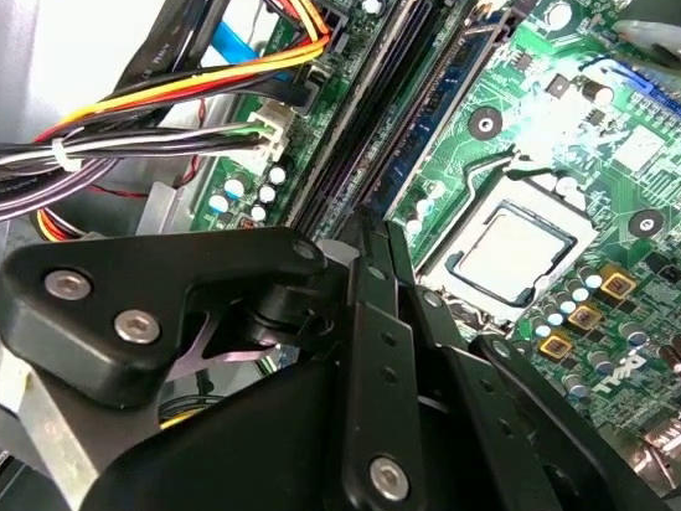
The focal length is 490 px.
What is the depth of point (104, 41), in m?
0.190
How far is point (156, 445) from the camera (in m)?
0.064
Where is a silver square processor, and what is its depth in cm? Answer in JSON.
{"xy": [521, 233], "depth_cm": 18.8}
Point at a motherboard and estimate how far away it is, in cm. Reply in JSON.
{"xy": [546, 159], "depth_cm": 17.8}
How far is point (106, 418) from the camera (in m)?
0.072
